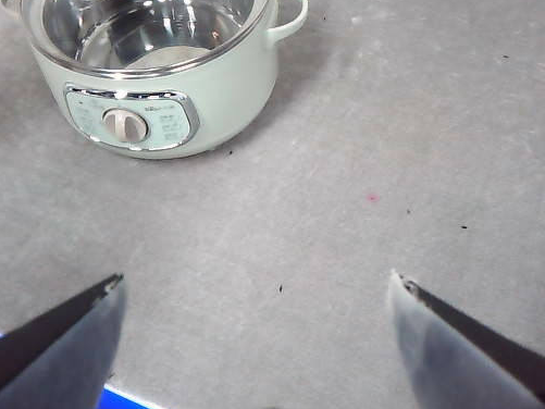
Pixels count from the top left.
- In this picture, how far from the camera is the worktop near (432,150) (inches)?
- Approximately 20.4 in
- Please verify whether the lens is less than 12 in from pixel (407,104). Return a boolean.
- False
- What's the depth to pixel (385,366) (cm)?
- Approximately 41.2 cm
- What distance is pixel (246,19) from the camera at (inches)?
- Approximately 18.6 in
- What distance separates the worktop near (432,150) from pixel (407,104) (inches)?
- Approximately 2.6 in
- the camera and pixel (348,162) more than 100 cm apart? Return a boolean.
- False
